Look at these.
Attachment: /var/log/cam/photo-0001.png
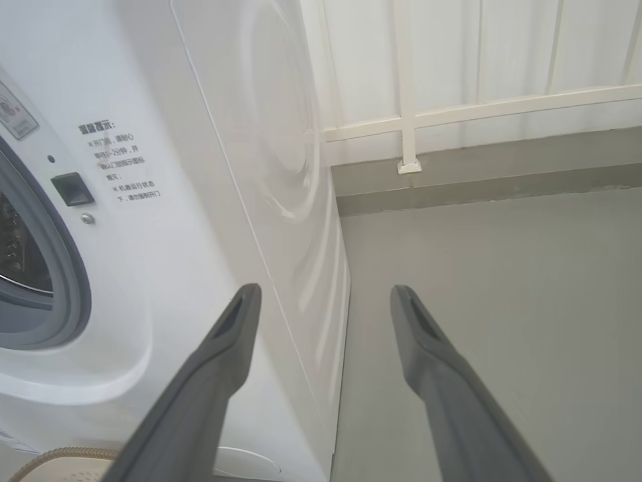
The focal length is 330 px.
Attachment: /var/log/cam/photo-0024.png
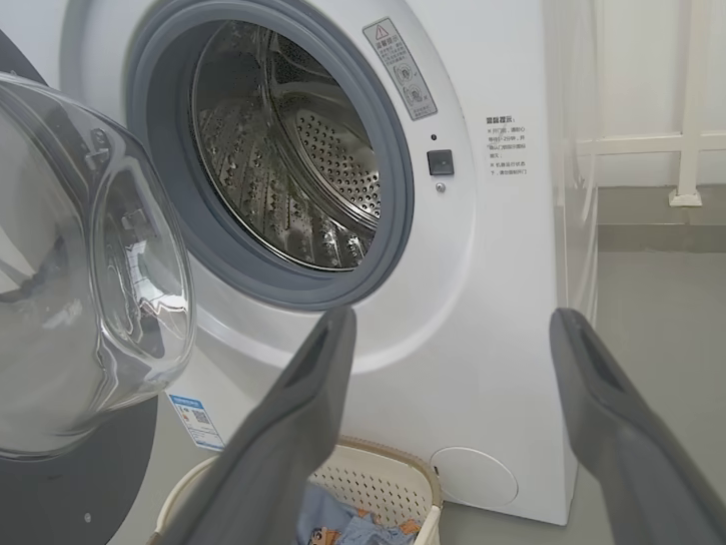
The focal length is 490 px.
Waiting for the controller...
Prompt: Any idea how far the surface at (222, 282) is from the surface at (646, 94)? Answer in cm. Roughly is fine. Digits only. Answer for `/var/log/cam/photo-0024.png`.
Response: 94

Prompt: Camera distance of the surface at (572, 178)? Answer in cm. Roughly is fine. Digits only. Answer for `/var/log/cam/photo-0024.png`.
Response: 42

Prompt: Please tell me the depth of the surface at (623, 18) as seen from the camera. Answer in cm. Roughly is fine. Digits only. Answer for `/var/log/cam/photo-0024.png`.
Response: 92

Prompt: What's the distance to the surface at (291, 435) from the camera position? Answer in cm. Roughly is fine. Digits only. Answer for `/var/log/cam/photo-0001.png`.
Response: 33

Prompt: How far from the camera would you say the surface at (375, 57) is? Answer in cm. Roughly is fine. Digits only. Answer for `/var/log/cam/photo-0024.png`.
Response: 38

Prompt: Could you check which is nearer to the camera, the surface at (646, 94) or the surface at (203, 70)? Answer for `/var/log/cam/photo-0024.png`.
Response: surface at (203, 70)

